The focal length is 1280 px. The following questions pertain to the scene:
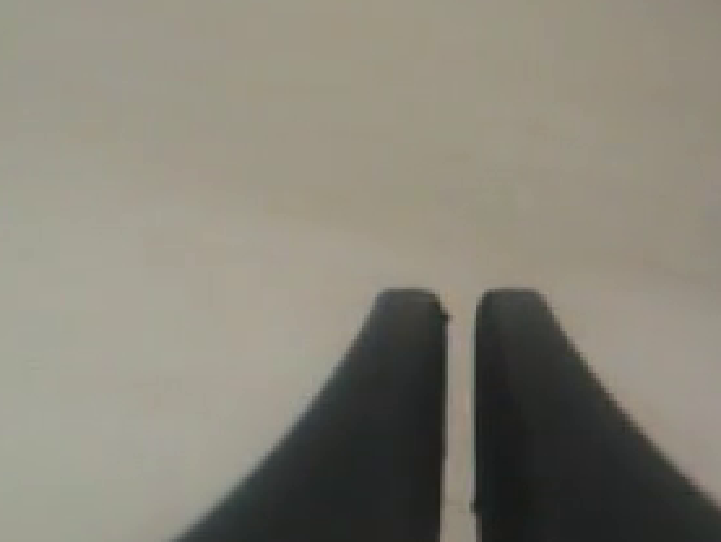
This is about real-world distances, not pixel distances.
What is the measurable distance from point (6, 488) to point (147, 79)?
0.19 m

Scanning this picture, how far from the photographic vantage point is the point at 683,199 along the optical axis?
441 mm

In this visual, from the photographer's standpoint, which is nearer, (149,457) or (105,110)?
(149,457)

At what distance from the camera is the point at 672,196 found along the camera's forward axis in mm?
442

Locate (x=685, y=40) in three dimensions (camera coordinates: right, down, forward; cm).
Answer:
(13.8, -9.7, 52.7)

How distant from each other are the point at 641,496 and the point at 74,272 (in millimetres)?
328

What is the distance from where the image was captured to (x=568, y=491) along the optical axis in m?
0.08

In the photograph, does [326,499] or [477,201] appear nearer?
[326,499]

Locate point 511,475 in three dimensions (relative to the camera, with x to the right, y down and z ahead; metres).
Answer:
(0.010, 0.013, 0.087)

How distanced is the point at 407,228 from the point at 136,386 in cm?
10.4

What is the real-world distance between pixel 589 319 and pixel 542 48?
0.16 m

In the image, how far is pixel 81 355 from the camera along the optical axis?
368mm

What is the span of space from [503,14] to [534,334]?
0.45 metres

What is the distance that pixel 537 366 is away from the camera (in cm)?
10.3

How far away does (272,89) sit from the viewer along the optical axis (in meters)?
0.47

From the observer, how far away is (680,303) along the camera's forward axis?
1.313 feet

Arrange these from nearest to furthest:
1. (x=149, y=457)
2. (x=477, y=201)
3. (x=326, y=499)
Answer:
(x=326, y=499), (x=149, y=457), (x=477, y=201)

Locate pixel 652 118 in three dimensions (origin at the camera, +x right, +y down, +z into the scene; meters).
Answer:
(0.111, -0.057, 0.478)

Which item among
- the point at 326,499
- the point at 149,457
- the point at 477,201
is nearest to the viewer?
the point at 326,499

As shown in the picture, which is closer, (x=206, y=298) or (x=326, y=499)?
(x=326, y=499)

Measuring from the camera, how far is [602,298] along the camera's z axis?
39.9cm

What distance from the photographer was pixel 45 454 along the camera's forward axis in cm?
34.2
